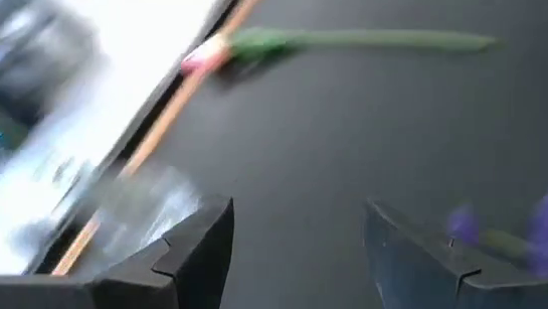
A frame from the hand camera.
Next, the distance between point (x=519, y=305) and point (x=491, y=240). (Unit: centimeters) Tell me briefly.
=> distance from point (x=519, y=305) to point (x=491, y=240) is roughly 19.6cm
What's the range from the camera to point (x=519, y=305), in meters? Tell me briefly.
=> The range from the camera to point (x=519, y=305) is 0.046m.
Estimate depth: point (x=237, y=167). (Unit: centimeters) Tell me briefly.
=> The estimated depth of point (x=237, y=167) from the camera is 32.1cm.
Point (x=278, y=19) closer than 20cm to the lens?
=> Nope
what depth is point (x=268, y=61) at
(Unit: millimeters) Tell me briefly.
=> Relative to the camera, point (x=268, y=61) sits at a depth of 366mm.
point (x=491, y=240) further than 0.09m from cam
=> Yep
